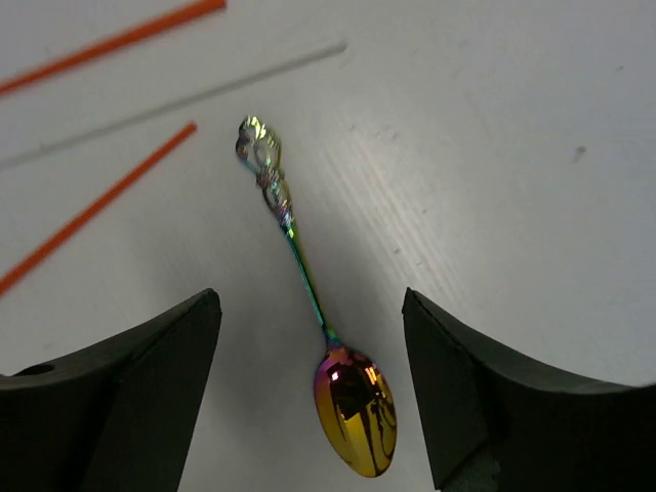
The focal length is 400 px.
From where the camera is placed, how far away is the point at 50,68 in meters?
0.228

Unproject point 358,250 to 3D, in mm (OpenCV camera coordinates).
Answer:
(17, -1, 231)

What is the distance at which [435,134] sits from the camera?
0.225 metres

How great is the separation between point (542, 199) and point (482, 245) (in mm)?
43

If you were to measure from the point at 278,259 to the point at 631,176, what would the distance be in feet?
0.674

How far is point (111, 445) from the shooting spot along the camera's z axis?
0.241 feet

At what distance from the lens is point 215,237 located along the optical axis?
9.16 inches

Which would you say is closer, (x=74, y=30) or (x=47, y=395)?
(x=47, y=395)

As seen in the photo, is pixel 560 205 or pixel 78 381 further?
pixel 560 205

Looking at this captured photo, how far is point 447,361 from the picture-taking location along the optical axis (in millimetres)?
94

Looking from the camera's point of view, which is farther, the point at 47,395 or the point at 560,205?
the point at 560,205

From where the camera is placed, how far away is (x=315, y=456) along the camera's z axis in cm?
24.1

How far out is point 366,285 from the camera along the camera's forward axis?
232 mm

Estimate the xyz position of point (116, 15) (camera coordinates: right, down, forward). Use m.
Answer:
(-0.120, -0.134, 0.225)

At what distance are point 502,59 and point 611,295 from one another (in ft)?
0.484

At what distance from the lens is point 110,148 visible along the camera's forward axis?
0.231m

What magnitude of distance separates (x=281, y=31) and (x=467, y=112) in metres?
0.114

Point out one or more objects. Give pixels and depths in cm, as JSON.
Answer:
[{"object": "small iridescent metal spoon", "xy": [304, 278], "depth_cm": 23.0}]
